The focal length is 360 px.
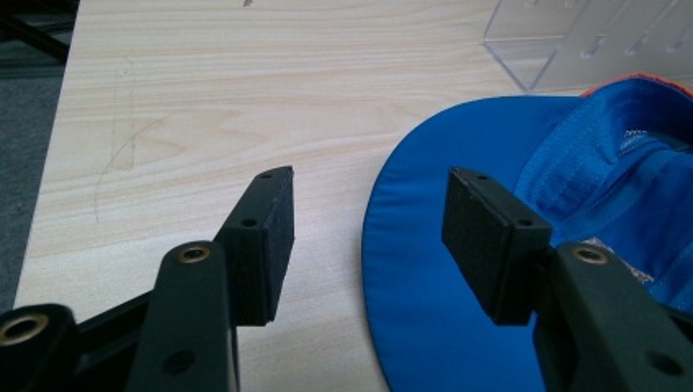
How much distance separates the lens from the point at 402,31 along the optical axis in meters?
0.272

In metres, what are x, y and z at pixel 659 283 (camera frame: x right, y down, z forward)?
(0.135, 0.037, 0.152)

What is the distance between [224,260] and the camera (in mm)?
70

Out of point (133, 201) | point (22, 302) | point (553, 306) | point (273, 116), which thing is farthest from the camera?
point (273, 116)

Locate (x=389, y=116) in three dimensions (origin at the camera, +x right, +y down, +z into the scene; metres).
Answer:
(0.026, -0.048, 0.212)

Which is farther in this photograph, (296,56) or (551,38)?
(551,38)

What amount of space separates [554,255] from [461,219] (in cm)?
2.8

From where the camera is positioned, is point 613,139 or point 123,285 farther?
point 613,139

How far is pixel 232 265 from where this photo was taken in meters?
0.077

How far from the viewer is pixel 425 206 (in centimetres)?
17.0

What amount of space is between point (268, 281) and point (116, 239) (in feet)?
0.331

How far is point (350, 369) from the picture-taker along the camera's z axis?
12.7 centimetres

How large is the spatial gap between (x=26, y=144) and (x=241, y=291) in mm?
1090

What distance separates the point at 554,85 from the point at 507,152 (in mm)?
102

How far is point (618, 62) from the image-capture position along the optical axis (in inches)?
9.58

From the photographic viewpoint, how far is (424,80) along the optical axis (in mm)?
238

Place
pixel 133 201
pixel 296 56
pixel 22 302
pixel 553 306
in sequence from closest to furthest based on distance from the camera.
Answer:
pixel 553 306 → pixel 22 302 → pixel 133 201 → pixel 296 56

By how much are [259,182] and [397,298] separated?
0.078 metres

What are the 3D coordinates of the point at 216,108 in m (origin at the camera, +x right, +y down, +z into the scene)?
(-0.072, -0.049, 0.196)

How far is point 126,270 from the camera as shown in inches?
5.41

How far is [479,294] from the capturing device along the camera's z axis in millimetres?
86

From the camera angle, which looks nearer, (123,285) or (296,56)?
(123,285)

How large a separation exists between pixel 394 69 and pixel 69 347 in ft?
0.749
